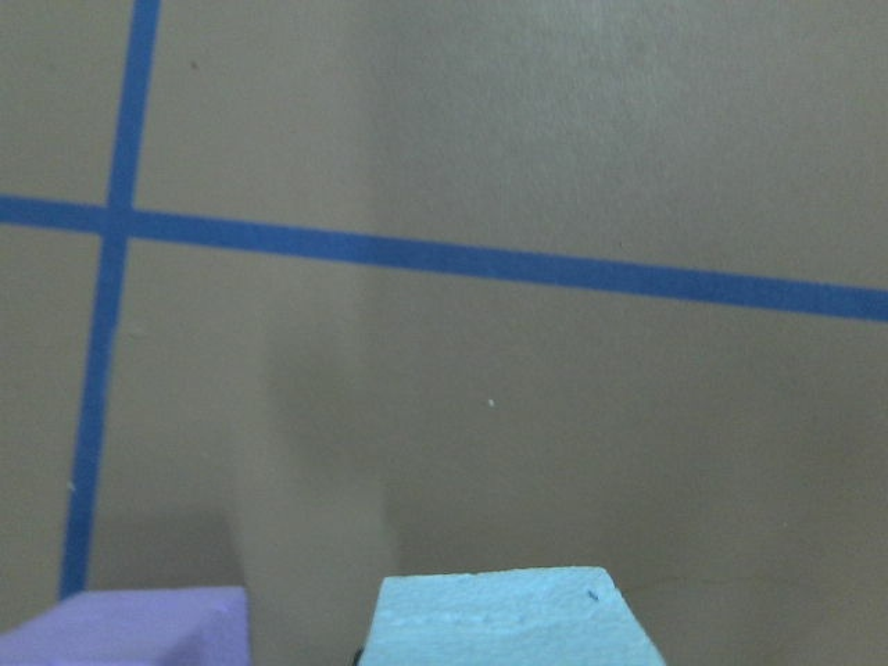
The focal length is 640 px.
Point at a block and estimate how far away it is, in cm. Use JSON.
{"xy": [565, 616], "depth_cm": 13.7}
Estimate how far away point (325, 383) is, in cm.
21.8
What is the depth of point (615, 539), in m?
0.208
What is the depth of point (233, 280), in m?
0.222
